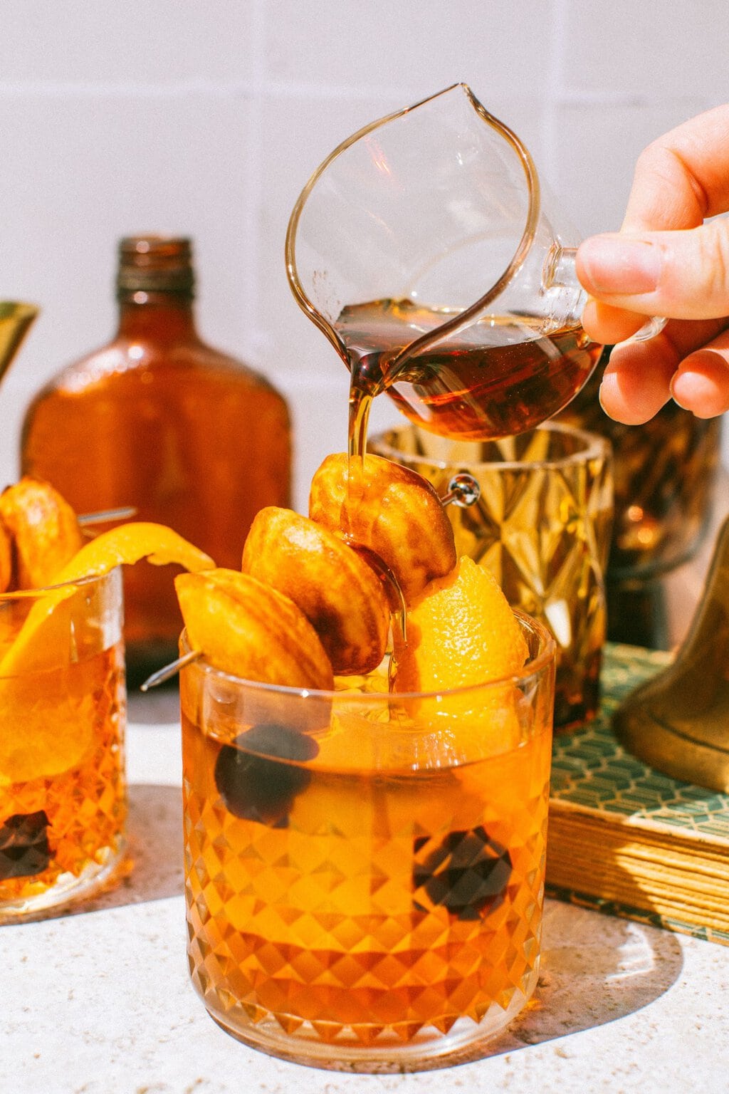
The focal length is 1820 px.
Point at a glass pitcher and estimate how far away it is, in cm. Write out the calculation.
Pixel: (444, 273)
Endpoints: (371, 122), (520, 431)
Span in the image = sqrt((520 - 371)^2 + (431 - 122)^2) = 343 px
True span ≈ 8.1 cm
Distance from the camera = focal length * true span / span in the image = 1820 * 8.1 / 343 = 43.0 cm
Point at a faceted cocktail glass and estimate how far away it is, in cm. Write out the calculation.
Pixel: (367, 860)
Endpoints: (322, 1063), (518, 614)
Span in the image = sqrt((518 - 322)^2 + (1063 - 614)^2) = 490 px
True span ≈ 10.2 cm
Distance from the camera = focal length * true span / span in the image = 1820 * 10.2 / 490 = 37.9 cm
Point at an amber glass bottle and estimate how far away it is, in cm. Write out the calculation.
Pixel: (161, 436)
Endpoints: (145, 236), (175, 653)
Span in the image = sqrt((175 - 145)^2 + (653 - 236)^2) = 418 px
True span ≈ 13.3 cm
Distance from the camera = focal length * true span / span in the image = 1820 * 13.3 / 418 = 57.9 cm
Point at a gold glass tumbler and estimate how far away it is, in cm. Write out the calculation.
Pixel: (535, 534)
Endpoints: (486, 442), (596, 711)
Span in the image = sqrt((596 - 486)^2 + (711 - 442)^2) = 291 px
True span ≈ 7.9 cm
Distance from the camera = focal length * true span / span in the image = 1820 * 7.9 / 291 = 49.4 cm
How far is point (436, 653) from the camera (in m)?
0.392
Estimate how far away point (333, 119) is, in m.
0.625
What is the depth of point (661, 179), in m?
0.466
